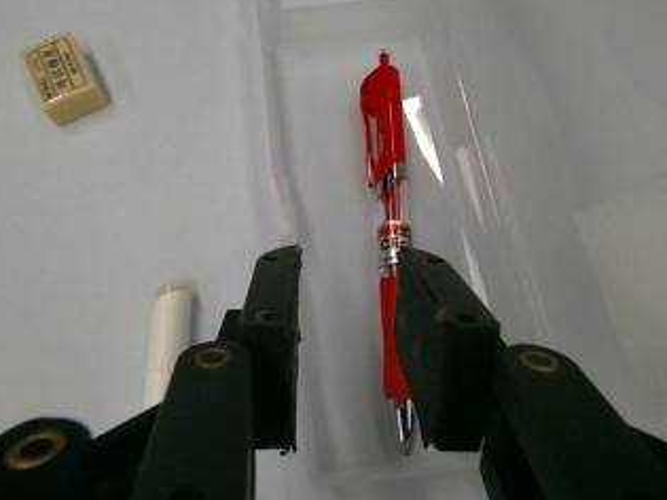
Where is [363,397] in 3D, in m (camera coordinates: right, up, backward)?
(0.009, -0.048, -0.151)

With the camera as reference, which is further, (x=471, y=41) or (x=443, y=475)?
(x=471, y=41)

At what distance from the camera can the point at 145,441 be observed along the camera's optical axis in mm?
63

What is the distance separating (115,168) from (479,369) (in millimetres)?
159

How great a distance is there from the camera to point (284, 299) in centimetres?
8.1

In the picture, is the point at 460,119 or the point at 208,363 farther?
the point at 460,119

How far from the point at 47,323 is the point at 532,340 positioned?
0.17 m

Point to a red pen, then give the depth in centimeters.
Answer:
(386, 187), 16.6 centimeters

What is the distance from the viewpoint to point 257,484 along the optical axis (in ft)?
0.46

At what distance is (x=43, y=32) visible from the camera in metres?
0.20

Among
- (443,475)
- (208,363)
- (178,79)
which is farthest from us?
(178,79)

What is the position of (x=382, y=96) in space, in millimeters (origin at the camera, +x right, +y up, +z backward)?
(18, 59, -178)

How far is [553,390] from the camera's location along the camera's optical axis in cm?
6.4

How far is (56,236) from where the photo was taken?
16.7 cm

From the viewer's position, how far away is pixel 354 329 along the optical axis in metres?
0.16

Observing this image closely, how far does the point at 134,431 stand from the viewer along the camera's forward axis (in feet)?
0.20

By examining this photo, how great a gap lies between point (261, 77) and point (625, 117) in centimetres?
14.8

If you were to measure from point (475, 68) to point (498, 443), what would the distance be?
6.64 inches
